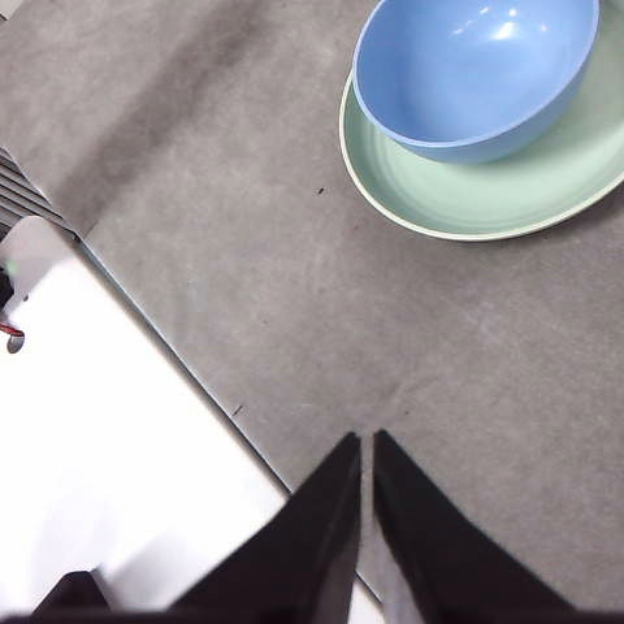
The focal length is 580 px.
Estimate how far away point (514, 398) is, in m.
0.311
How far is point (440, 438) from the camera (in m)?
0.320
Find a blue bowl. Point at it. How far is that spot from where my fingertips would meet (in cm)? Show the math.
Where the fingertips would meet: at (368, 451), depth: about 12.3 cm
Blue bowl: at (477, 68), depth: about 37.4 cm
Forward = object depth - fingertip depth = 37.4 - 12.3 = 25.1 cm
Right of the fingertips: about 7.1 cm
Down from the fingertips: about -18.4 cm
Distance = sqrt(forward^2 + right^2 + down^2) = sqrt(25.1^2 + 7.1^2 + (-18.4)^2) = 31.9 cm
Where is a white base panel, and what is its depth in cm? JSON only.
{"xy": [81, 442], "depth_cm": 41.8}
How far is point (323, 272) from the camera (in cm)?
38.4
